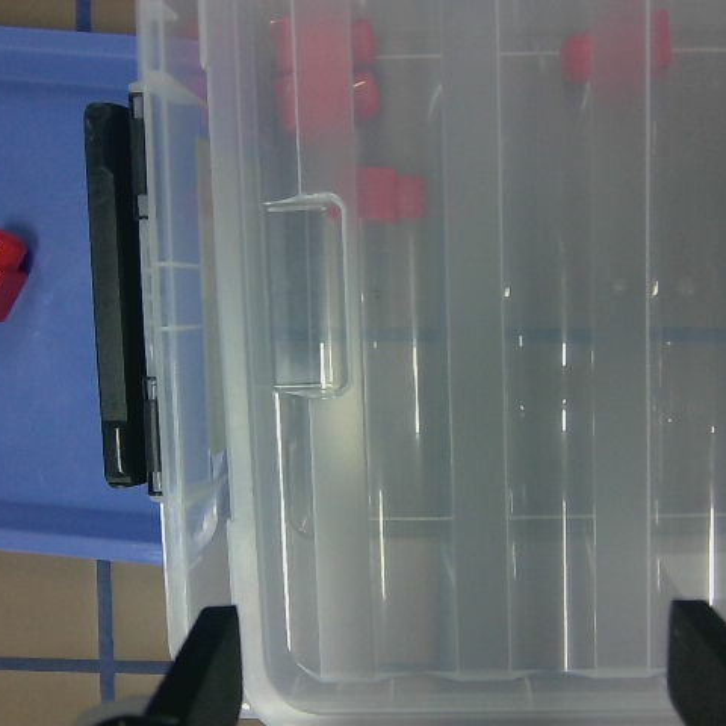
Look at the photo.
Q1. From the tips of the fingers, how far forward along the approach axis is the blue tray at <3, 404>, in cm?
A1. 31.9

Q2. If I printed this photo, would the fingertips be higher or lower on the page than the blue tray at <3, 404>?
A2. lower

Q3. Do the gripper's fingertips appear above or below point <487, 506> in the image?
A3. below

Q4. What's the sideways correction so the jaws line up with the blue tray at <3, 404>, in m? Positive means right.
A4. -0.284

